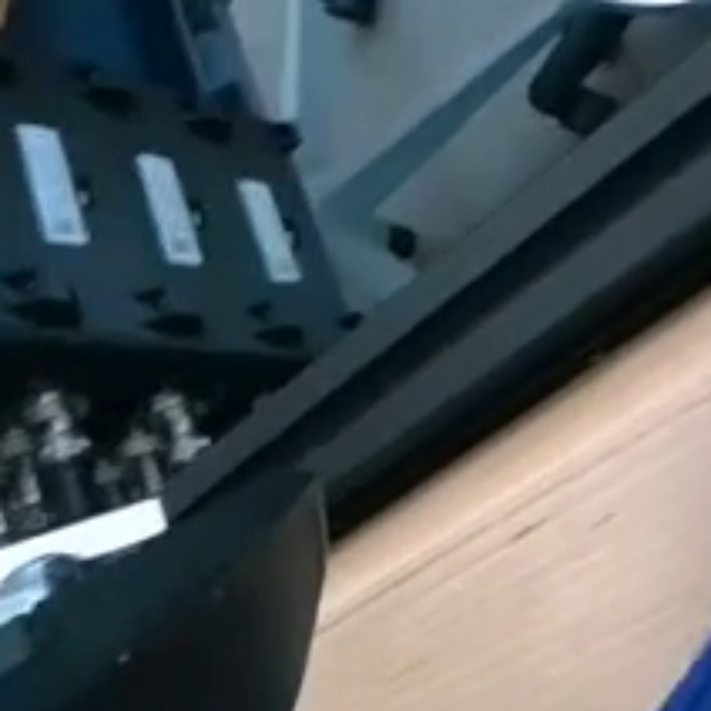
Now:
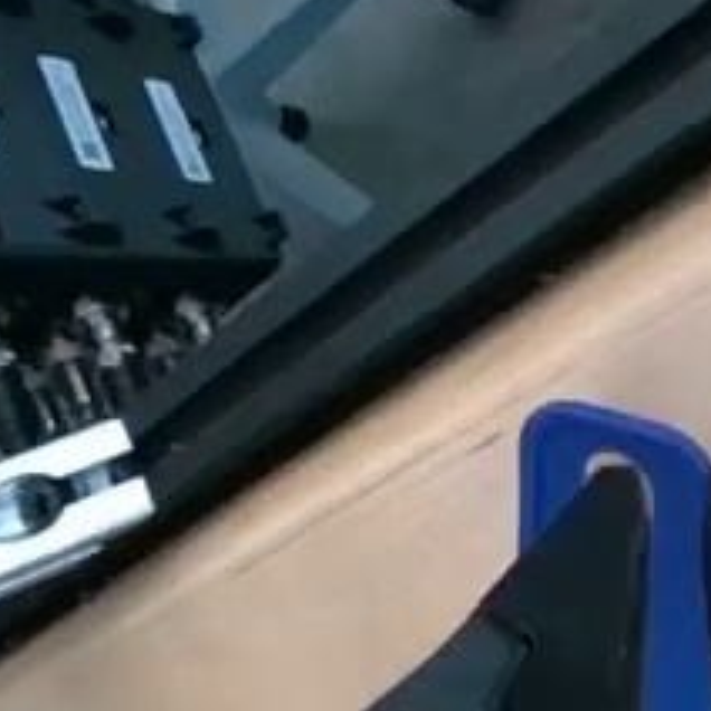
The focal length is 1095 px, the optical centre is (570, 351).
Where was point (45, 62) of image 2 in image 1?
[145, 160]
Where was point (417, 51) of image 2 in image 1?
[523, 172]
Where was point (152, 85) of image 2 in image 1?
[247, 186]
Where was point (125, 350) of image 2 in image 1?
[200, 444]
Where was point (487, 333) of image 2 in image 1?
[537, 410]
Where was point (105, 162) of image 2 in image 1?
[194, 257]
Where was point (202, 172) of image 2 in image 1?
[291, 272]
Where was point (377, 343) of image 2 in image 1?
[419, 418]
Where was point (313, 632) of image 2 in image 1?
out of view
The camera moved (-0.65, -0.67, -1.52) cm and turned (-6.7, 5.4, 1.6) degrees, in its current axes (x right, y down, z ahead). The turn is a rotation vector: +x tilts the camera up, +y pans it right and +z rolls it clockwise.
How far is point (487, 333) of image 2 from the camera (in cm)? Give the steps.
Same point in image 1: (537, 410)
Lens distortion: small
With the camera's turn undone = (537, 410) rotated by (6.7, -5.4, -1.6) degrees = (433, 284)
Disparity in x = 433 − 487 = -54 px
Pixels from centre = 433 − 570 = -137 px
Depth = (focal length × move right − pixels from centre × move ahead) / disparity = (1095 × (-0.65) − (-137) × (-1.52)) / (-54) = (-711.75 − 208.24) / (-54) = -919.99 / (-54) = 17.0 cm
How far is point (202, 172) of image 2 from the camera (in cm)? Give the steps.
Same point in image 1: (291, 272)
Lens distortion: small
With the camera's turn undone = (291, 272) rotated by (6.7, -5.4, -1.6) degrees = (169, 147)
Disparity in x = 169 − 202 = -33 px
Pixels from centre = 169 − 570 = -401 px
Depth = (focal length × move right − pixels from centre × move ahead) / disparity = (1095 × (-0.65) − (-401) × (-1.52)) / (-33) = (-711.75 − 609.52) / (-33) = -1321.27 / (-33) = 40.0 cm
